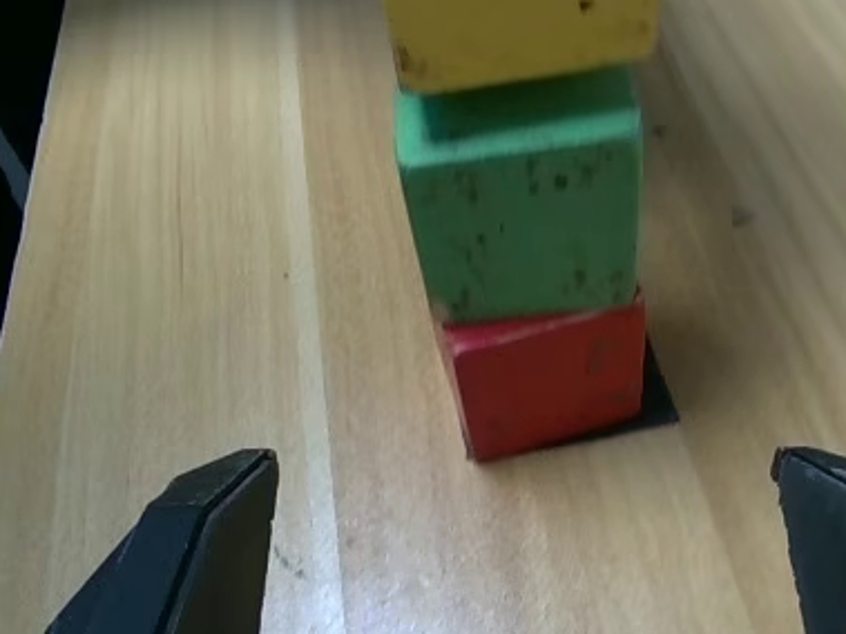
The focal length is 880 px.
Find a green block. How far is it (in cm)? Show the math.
Position in the image: (518, 173)
Endpoints: (410, 210), (640, 183)
Apparent size = √((640 - 410)² + (210 - 183)²) = 232 px
Actual size ≈ 3.9 cm
Depth = focal length · actual size / apparent size = 880 · 3.9 / 232 = 14.8 cm
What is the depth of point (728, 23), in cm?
28.1
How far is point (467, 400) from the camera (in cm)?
18.2
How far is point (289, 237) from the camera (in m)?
0.25
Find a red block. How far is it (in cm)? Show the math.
Position in the image: (539, 380)
Endpoints: (456, 393), (641, 364)
Apparent size = √((641 - 456)² + (393 - 364)²) = 187 px
Actual size ≈ 4.0 cm
Depth = focal length · actual size / apparent size = 880 · 4.0 / 187 = 18.8 cm
